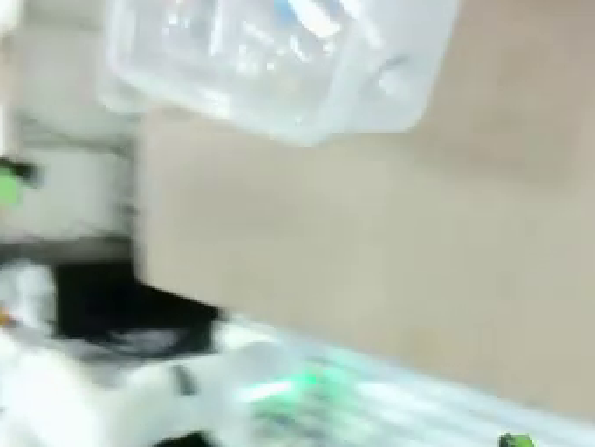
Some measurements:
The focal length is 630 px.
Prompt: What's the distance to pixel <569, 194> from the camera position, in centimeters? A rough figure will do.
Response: 49 cm

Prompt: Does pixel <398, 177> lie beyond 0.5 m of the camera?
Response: Yes

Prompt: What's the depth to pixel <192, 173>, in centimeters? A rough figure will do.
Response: 94 cm

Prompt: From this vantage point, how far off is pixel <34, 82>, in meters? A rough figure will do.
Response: 2.45 m

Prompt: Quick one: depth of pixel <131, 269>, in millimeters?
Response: 2056 mm

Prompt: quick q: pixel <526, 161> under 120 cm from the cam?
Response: Yes

